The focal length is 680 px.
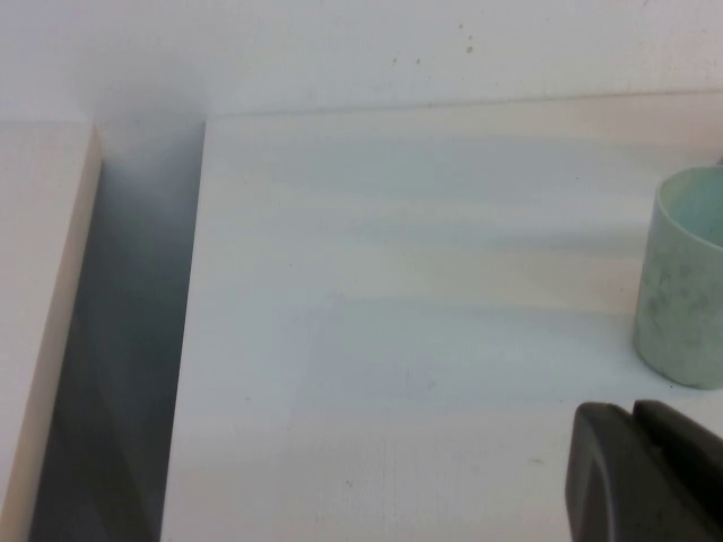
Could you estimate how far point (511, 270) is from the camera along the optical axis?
42.6 cm

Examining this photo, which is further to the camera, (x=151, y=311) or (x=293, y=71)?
(x=151, y=311)

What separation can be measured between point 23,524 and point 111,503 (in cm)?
64.2

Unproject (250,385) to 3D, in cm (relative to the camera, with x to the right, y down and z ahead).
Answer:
(-5.5, 5.4, 35.0)

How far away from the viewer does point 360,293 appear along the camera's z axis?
41.0 centimetres

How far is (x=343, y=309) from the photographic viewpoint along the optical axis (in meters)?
0.398

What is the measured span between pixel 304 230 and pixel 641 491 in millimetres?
395

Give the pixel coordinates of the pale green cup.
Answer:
[682,295]

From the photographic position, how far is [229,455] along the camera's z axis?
315 mm

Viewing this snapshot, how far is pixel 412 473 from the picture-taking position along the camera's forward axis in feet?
1.008

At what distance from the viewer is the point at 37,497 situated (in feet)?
1.170

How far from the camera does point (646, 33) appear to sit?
1.980 ft

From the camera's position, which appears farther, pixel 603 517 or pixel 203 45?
pixel 203 45

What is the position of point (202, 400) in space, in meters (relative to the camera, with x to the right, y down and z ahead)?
(-0.077, 0.060, 0.342)

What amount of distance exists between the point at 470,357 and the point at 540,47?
0.357m

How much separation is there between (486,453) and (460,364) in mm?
58

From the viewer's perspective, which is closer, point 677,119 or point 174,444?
point 174,444

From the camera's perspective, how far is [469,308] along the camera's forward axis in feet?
1.304
